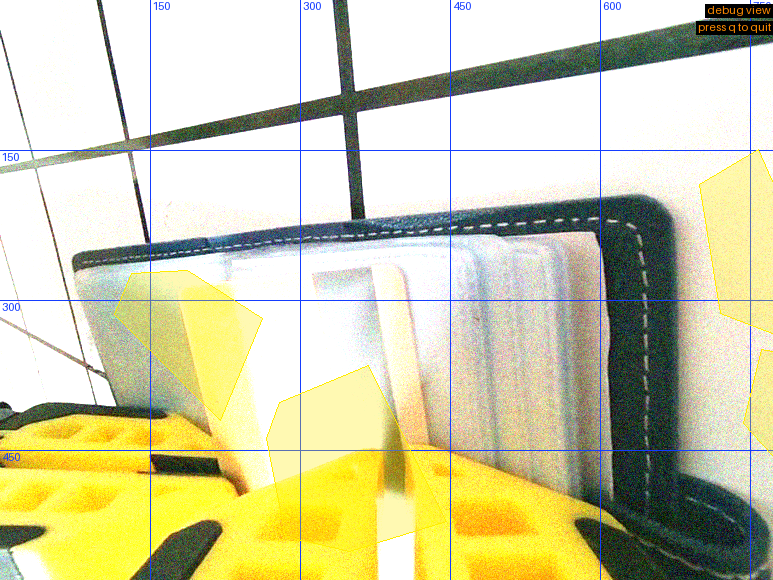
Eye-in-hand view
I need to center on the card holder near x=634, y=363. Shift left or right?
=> right
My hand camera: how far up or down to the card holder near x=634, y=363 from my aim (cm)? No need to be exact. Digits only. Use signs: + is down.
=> -3
